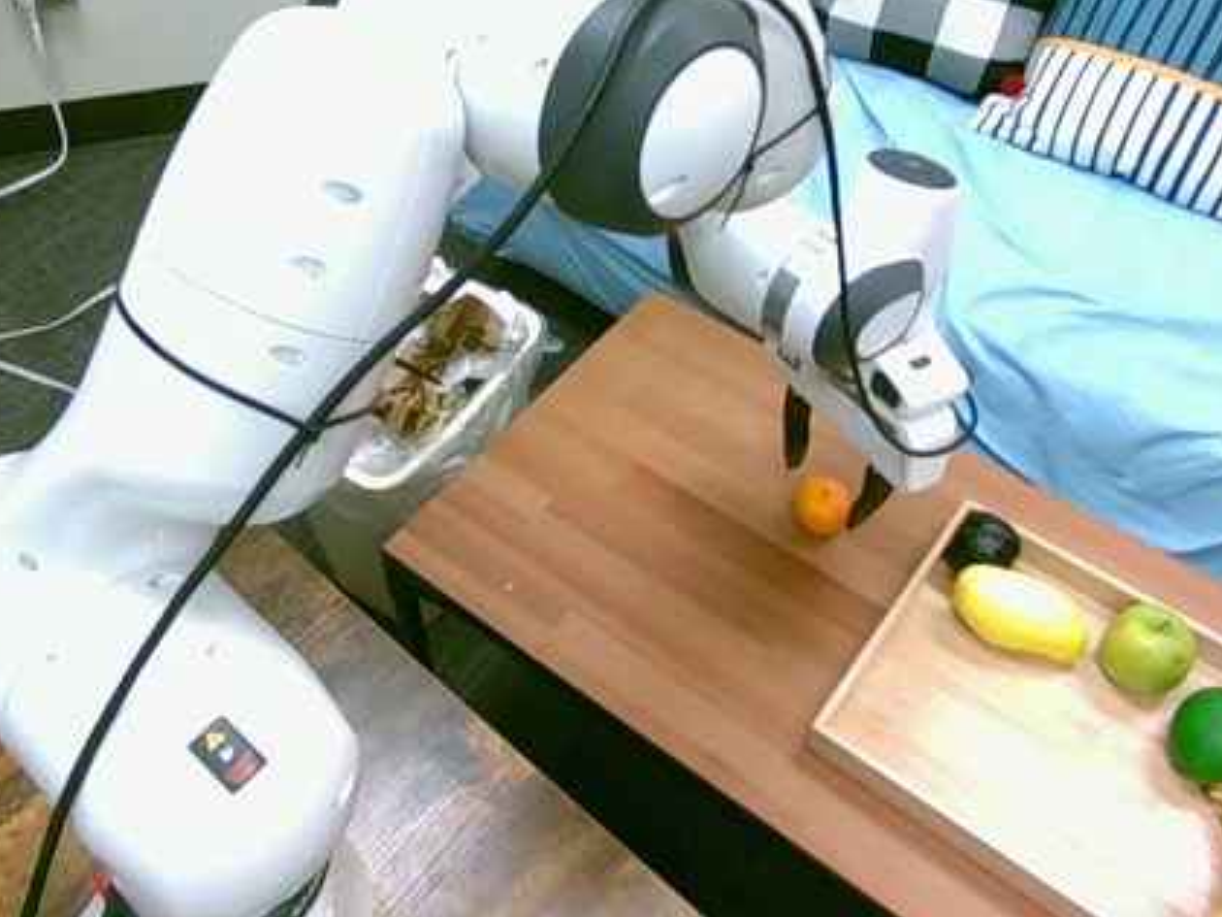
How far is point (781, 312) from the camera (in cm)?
80.6
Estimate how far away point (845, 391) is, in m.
0.958
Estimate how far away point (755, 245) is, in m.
0.819
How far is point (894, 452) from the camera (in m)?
0.916
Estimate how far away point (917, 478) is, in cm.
90.8
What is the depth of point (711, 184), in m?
0.464
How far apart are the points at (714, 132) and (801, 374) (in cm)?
59.2
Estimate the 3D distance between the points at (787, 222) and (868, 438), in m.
0.222
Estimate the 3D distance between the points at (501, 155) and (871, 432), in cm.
55.7
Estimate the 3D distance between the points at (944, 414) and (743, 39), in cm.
52.7
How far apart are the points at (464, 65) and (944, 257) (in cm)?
50.6
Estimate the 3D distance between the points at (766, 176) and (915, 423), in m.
0.353
